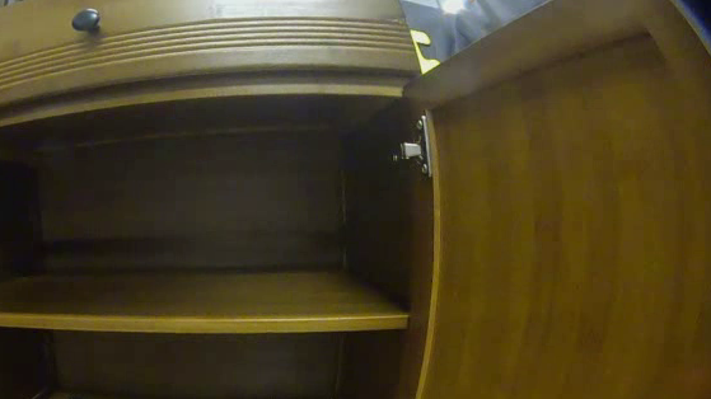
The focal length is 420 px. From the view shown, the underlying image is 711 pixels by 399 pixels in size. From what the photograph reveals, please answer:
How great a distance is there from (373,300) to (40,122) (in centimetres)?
39.1

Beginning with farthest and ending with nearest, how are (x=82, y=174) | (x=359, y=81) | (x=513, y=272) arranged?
(x=82, y=174) → (x=359, y=81) → (x=513, y=272)

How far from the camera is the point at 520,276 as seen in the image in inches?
8.94

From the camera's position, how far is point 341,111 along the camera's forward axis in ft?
1.462

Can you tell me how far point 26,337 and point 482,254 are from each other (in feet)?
2.246

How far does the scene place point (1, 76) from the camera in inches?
10.22

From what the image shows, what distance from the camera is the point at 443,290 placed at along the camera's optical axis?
1.034 feet

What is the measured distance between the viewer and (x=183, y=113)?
1.301ft

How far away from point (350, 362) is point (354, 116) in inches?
16.45

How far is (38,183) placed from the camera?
1.831 feet

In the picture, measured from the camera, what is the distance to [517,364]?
0.705ft

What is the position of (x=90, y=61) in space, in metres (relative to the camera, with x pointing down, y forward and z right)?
(-0.151, 0.285, -0.208)

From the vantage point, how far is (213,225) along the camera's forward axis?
24.88 inches

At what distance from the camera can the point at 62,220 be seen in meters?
0.566

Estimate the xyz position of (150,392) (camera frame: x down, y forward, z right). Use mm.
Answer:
(402, 597, -355)

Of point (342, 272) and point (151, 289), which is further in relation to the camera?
point (342, 272)

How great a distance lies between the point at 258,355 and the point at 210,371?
3.78 inches

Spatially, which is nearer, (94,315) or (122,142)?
(94,315)

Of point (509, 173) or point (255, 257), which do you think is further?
point (255, 257)

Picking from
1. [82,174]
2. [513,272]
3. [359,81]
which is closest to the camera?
[513,272]

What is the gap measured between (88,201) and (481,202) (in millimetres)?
613

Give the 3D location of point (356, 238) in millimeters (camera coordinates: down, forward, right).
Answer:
(63, 602, 2)

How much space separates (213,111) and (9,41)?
0.749 feet
